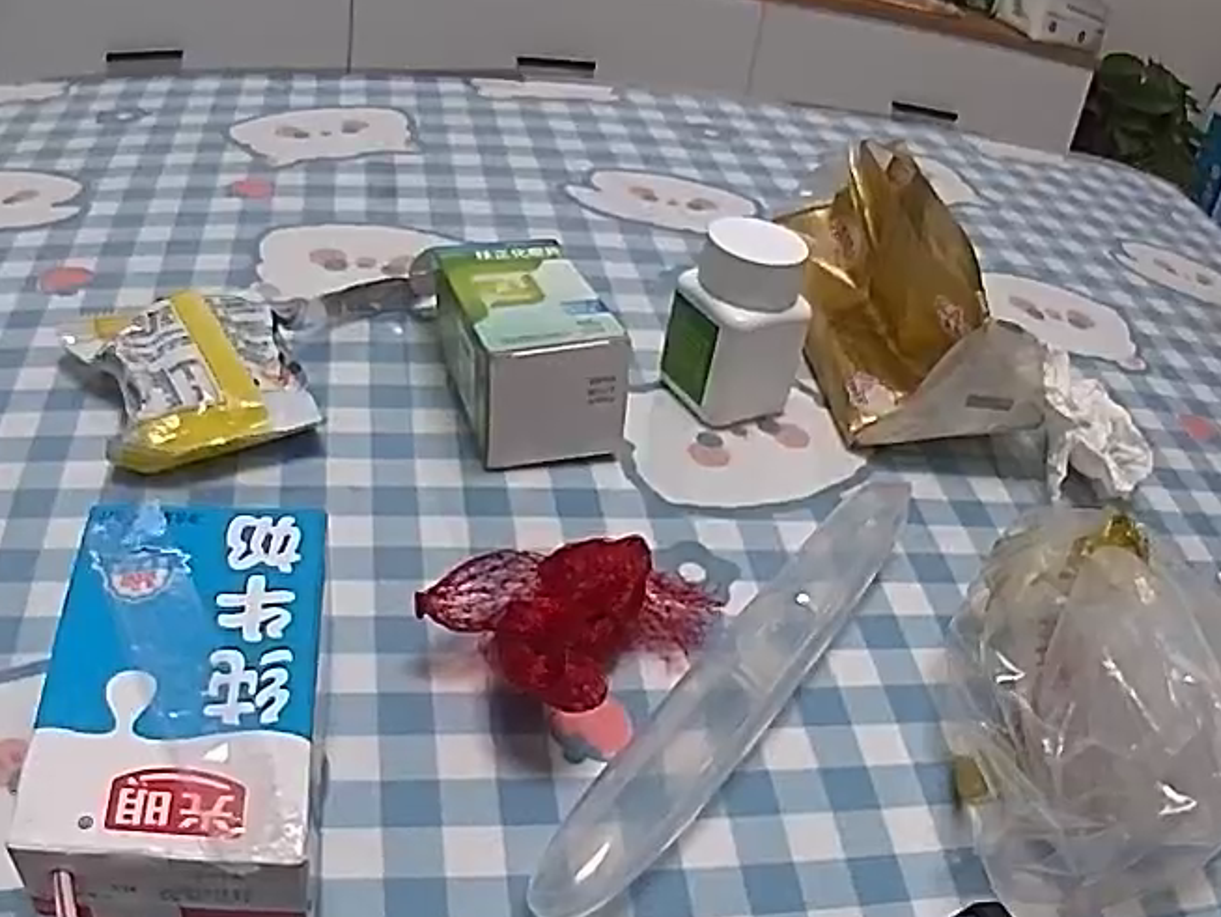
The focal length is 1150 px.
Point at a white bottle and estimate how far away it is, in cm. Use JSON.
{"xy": [738, 307], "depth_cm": 38.4}
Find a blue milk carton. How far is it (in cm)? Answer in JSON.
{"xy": [168, 779], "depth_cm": 24.0}
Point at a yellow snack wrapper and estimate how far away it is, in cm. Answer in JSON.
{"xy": [904, 340], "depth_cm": 44.0}
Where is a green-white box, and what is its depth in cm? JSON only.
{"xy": [531, 340], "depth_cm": 35.8}
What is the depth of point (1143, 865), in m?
0.263
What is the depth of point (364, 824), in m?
0.285
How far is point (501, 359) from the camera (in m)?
0.355
